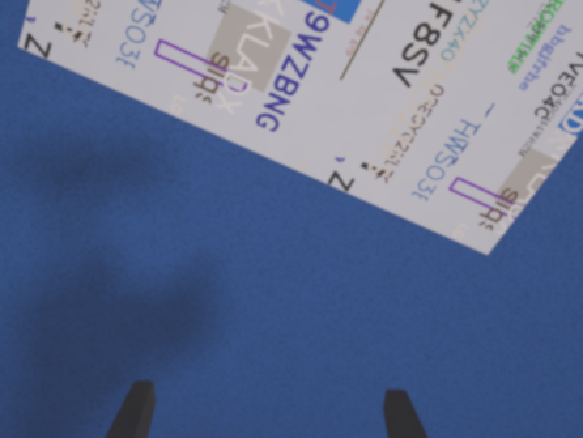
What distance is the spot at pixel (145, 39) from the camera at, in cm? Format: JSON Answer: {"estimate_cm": 28}
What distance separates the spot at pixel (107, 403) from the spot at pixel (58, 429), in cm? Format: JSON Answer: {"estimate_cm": 5}
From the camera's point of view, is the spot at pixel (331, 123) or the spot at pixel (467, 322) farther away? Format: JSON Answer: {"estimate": "spot at pixel (467, 322)"}
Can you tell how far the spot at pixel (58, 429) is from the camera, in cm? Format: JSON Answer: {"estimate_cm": 42}
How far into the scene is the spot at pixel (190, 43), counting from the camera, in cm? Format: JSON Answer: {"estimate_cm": 28}
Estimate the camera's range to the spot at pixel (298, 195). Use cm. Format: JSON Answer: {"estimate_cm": 33}
